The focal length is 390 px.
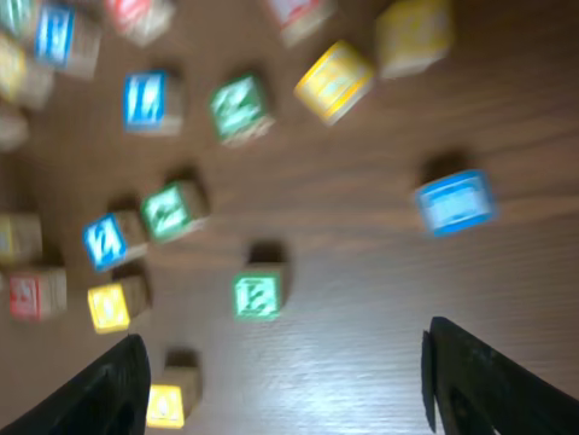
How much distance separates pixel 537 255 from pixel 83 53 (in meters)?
0.346

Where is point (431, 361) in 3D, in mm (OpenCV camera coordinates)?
(34, 35, 96)

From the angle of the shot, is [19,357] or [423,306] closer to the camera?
[423,306]

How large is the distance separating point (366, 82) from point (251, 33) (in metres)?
0.095

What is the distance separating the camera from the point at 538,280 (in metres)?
0.253

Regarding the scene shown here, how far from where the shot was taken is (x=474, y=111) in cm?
25.2

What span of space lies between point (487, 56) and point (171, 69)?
0.217m

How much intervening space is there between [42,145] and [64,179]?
0.114ft

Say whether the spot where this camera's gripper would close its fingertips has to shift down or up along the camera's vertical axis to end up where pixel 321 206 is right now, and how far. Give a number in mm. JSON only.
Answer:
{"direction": "up", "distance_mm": 42}

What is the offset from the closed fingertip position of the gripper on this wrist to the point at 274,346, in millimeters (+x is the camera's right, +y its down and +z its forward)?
(-8, 61, 196)

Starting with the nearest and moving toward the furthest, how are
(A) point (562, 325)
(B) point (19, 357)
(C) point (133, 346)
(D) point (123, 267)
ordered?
1. (C) point (133, 346)
2. (A) point (562, 325)
3. (D) point (123, 267)
4. (B) point (19, 357)

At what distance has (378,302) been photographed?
274mm

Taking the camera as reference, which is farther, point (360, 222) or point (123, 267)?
point (123, 267)

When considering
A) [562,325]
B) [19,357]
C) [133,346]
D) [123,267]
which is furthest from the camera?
[19,357]

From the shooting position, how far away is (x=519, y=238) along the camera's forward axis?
25.3 centimetres

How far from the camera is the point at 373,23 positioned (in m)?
0.260

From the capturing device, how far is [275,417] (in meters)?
0.295

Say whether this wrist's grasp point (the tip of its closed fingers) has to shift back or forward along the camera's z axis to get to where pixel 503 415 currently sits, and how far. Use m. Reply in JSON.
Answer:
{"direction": "back", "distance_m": 0.028}

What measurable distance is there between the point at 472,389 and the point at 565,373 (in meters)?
0.236

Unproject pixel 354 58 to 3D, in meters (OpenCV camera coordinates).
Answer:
(0.043, -0.107, 0.264)

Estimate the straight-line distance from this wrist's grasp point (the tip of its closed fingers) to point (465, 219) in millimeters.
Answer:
173

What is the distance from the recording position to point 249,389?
298 mm

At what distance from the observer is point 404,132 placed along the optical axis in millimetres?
261

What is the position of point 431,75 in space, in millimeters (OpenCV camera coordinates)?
(92, -92, 255)

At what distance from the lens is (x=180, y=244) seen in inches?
11.79

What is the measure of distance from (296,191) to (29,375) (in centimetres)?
29.1
